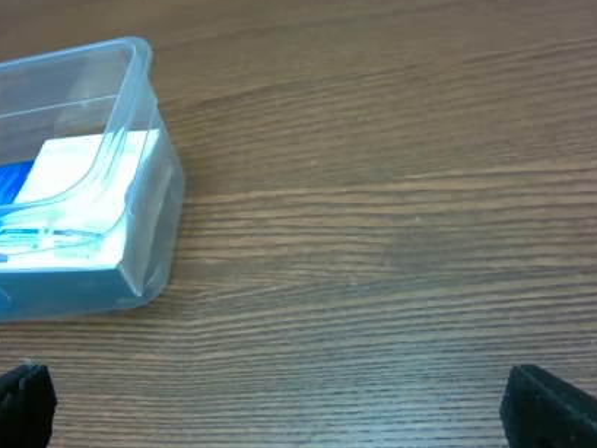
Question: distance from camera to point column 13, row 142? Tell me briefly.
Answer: Point column 13, row 142 lies at roughly 311 mm from the camera.

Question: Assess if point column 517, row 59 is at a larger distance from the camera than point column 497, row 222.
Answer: yes

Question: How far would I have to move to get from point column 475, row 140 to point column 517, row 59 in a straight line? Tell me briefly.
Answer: The distance separating point column 475, row 140 and point column 517, row 59 is roughly 94 mm.

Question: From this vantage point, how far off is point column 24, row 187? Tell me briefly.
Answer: The camera sees point column 24, row 187 at a depth of 281 mm.

